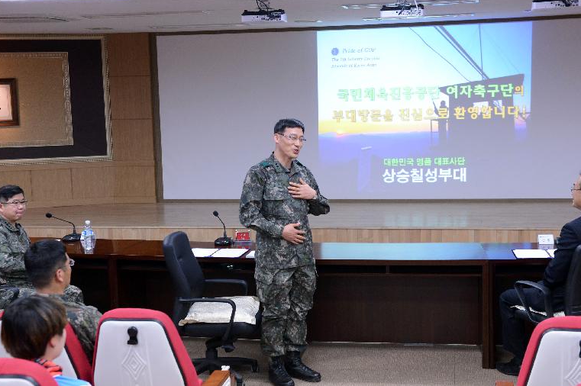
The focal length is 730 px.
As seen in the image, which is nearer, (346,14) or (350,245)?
(350,245)

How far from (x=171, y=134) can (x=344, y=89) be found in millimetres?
2541

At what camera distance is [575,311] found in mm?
3730

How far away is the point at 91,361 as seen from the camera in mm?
2819

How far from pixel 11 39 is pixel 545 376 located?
9.14m

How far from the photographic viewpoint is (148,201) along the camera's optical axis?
10434mm

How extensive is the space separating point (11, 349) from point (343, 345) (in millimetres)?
3218

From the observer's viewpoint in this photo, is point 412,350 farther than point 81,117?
No

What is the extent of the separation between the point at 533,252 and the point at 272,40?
242 inches

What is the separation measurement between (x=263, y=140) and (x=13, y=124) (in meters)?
3.43

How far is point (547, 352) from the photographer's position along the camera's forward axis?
2440 mm

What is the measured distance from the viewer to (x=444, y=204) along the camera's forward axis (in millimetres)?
9456

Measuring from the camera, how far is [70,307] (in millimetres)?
2772

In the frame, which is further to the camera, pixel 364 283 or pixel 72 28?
pixel 72 28

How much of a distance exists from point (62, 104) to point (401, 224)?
5215mm

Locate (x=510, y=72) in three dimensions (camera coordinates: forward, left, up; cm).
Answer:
(933, -281, 154)

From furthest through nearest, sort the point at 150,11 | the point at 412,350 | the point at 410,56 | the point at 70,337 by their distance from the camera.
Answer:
the point at 410,56 > the point at 150,11 > the point at 412,350 > the point at 70,337

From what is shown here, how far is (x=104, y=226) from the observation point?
8291 mm

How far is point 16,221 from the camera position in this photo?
4.55 meters

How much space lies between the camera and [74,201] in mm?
10284

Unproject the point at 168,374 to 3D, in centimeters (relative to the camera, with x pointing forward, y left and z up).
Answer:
(260, 44, -65)

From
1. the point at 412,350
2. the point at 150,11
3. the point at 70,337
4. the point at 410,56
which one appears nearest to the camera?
the point at 70,337

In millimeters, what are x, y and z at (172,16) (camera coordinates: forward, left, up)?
(8425, 1372, 2049)
